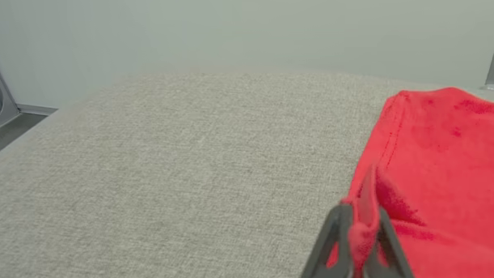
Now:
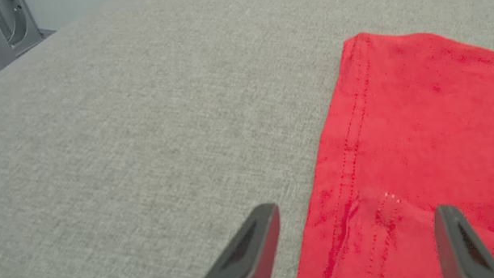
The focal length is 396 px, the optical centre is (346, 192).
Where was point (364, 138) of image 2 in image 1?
moved
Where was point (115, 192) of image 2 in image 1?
out of view
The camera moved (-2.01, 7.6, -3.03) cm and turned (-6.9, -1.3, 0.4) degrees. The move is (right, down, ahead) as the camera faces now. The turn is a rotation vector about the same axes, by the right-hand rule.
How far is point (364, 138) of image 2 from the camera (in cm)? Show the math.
Same point in image 1: it moved, so can't triangulate
Estimated depth ≈ 18.5 cm
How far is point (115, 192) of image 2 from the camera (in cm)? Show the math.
Same point in image 1: out of view, so can't triangulate
Estimated depth ≈ 17.0 cm
